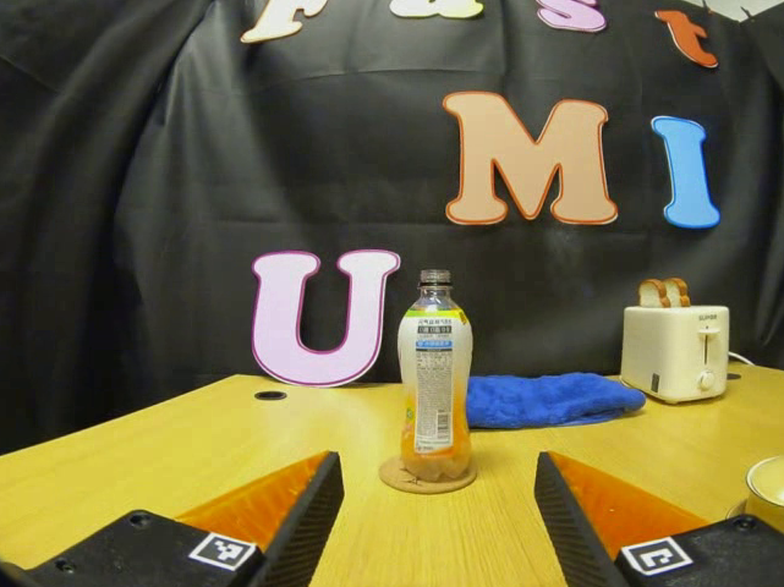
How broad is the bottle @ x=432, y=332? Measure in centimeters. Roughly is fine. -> Approximately 5 centimeters
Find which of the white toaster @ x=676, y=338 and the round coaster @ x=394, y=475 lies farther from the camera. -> The white toaster
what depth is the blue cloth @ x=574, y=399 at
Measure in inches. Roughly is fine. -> Approximately 19 inches
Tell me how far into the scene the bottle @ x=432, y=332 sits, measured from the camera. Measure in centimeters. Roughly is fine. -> Approximately 28 centimeters
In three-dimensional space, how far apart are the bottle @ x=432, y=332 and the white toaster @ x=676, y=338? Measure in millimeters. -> Approximately 394 millimeters
